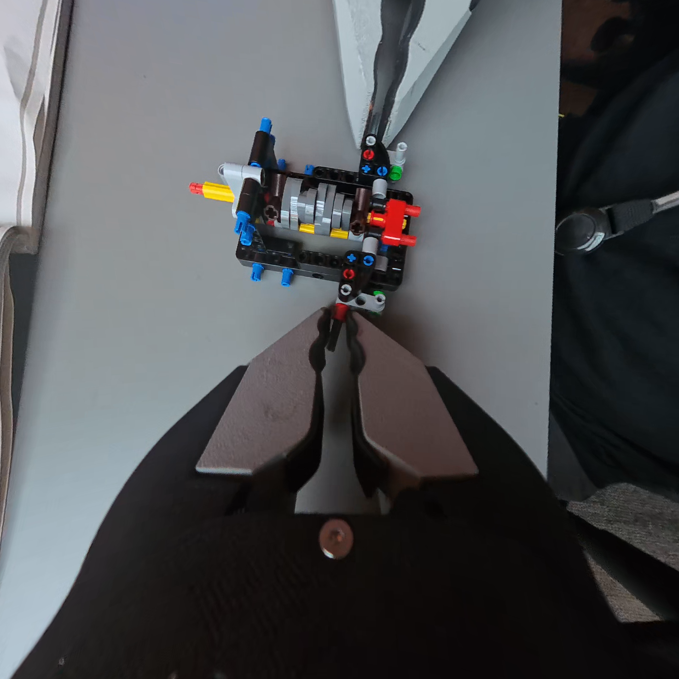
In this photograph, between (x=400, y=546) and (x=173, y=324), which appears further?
(x=173, y=324)

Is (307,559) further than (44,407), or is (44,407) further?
(44,407)

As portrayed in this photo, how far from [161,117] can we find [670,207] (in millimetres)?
296

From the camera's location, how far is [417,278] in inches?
6.39

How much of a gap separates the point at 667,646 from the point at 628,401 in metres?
0.14

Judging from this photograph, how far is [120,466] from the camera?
0.14m

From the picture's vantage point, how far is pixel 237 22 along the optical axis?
18.0 centimetres

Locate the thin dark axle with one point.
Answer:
(333, 336)

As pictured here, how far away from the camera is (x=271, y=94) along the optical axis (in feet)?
0.57

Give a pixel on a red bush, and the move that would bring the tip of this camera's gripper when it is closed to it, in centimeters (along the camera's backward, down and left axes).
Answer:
(341, 311), offset (1.6, 0.2, -0.1)

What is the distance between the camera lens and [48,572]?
0.13 meters

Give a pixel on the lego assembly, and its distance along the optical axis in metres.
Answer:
[323, 216], 0.134 metres

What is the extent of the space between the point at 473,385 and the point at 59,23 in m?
0.32

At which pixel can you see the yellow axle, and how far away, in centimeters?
[216, 191], 13.8 centimeters

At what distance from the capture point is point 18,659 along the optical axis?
12.1 centimetres

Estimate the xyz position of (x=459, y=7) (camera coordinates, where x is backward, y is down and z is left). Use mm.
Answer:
(-125, -146, -53)

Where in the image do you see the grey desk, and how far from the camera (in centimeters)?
(128,330), 14.7 centimeters

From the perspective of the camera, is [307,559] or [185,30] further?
[185,30]

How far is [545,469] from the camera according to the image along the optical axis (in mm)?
149

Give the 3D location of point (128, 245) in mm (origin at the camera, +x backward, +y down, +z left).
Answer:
(-153, -51, 113)

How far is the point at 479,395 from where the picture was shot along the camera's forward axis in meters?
0.15

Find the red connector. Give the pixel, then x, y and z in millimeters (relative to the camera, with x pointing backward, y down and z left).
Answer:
(395, 222), at (-136, -56, -27)

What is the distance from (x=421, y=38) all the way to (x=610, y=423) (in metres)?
0.29
